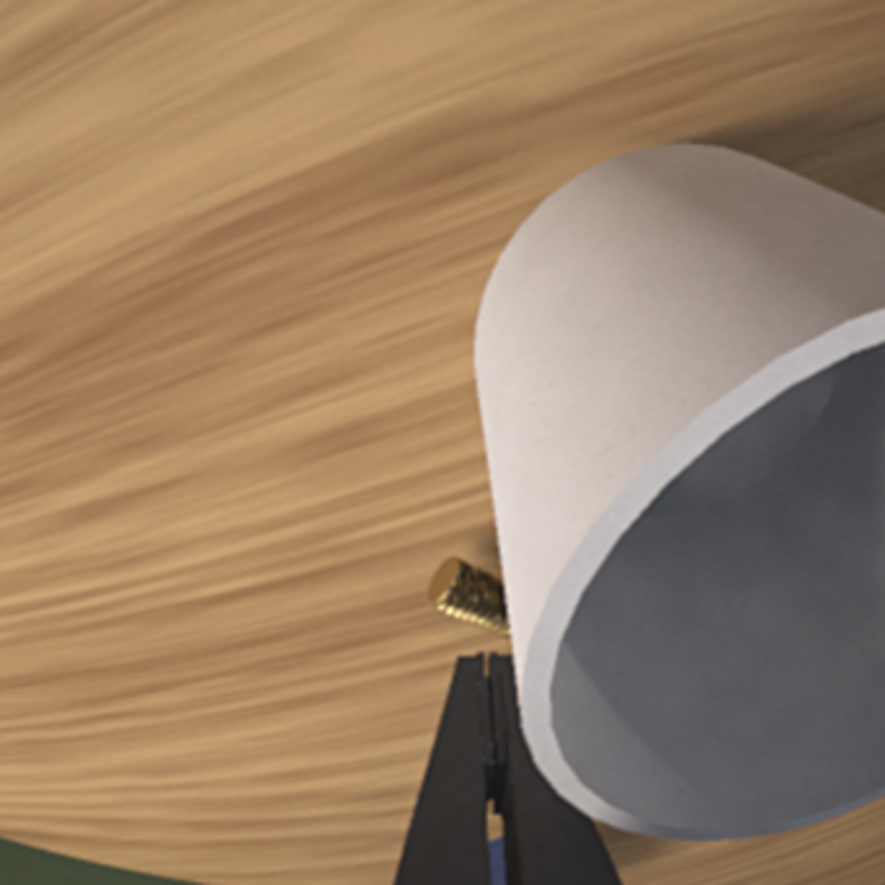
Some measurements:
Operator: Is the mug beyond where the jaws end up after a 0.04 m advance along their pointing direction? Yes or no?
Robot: No.
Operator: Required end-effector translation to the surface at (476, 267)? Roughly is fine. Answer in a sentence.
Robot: Relative to the gripper's fingertips, the surface at (476, 267) is positioned 0.00 m left, 0.07 m up and 0.04 m forward.
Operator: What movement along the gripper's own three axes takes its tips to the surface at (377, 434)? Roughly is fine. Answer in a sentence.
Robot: Along the gripper's own axes, the surface at (377, 434) is offset from the fingertips by 0.02 m left, 0.03 m up and 0.04 m forward.
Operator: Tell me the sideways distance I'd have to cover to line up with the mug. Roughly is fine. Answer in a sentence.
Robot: Lining my fingers up with the mug takes a sideways move of 0.07 m right.
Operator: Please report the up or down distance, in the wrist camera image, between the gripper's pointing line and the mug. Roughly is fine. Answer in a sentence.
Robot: Aligning the fingers with the mug, as seen in the wrist camera, takes a vertical move of 0.02 m up.
